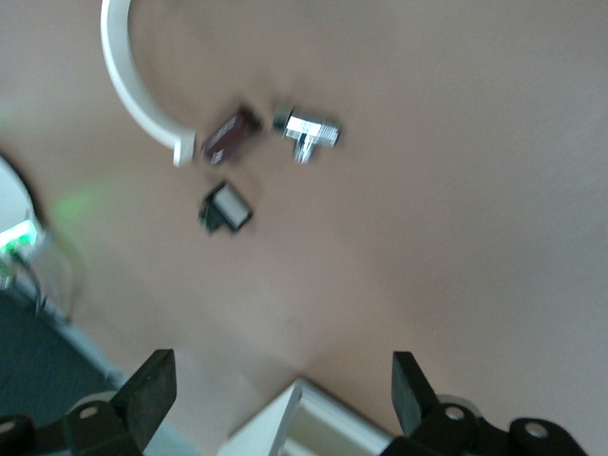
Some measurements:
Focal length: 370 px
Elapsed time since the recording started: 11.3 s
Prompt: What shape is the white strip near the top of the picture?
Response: A curved arc

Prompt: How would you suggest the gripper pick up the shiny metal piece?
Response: Close the jaws gently across its main cylindrical body, taking care not to bump the items beside it.

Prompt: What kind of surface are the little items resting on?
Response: They are on a plain, smooth, beige-looking surface.

Prompt: When you look at this photo, can you tell me which of the two, the metal fitting at (310, 129) or the spot at pixel (356, 442), is positioned farther away from the camera that took it? Reply in plain English.
Response: Depth comparison of the metal fitting at (310, 129) and the spot at pixel (356, 442): the farther is the spot at pixel (356, 442).

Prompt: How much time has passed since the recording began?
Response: 11.3 seconds

